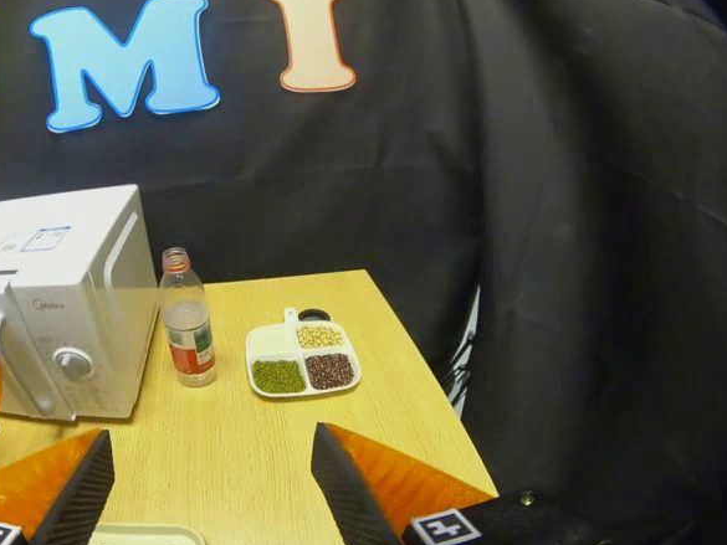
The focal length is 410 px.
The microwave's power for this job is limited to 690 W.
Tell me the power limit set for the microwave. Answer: 690 W
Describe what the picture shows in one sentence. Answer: A gripper with black and orange fingers is over a light wooden table holding a white microwave, a plastic bottle and a divided white dish of beans, with a black curtain behind.
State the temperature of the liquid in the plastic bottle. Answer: The photo can't show how warm or cold the bottle's contents are.
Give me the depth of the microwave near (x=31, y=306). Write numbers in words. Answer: Twenty-seven centimetres.
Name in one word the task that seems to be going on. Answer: Manipulation
